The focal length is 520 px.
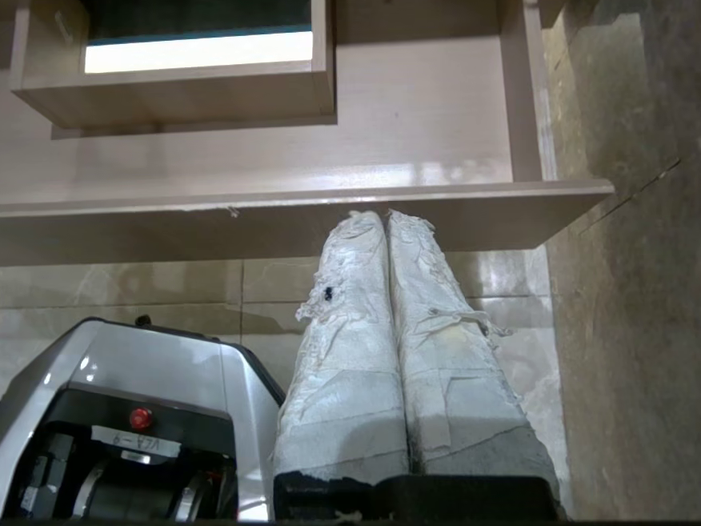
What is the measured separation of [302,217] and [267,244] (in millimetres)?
113

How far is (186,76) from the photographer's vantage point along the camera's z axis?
63.3 cm

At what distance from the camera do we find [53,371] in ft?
2.29

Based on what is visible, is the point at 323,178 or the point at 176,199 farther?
the point at 323,178

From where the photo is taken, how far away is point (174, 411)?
681mm

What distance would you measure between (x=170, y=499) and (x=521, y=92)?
0.71 m

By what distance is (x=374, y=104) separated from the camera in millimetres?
740

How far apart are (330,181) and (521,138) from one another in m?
0.26

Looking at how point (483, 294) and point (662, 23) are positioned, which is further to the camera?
point (483, 294)

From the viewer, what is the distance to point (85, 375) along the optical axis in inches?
27.33

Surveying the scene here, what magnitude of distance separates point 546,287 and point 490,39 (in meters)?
0.43

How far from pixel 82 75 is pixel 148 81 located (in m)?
0.09

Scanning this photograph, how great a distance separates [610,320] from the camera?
690 mm

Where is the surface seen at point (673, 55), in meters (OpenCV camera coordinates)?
(0.329, -0.211, 0.522)

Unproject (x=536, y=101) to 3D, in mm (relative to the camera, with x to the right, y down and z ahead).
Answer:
(221, -192, 610)

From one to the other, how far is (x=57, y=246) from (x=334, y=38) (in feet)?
1.57

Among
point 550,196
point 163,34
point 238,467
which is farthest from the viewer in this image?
point 163,34

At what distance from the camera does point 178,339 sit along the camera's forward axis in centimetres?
70.2

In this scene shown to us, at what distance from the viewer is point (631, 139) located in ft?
2.02

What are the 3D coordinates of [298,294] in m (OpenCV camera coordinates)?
(-0.097, 0.058, 0.947)

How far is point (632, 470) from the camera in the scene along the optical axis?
64.9 centimetres

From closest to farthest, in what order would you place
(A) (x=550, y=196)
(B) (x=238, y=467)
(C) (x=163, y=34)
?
(A) (x=550, y=196)
(B) (x=238, y=467)
(C) (x=163, y=34)

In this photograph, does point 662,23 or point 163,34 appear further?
point 163,34
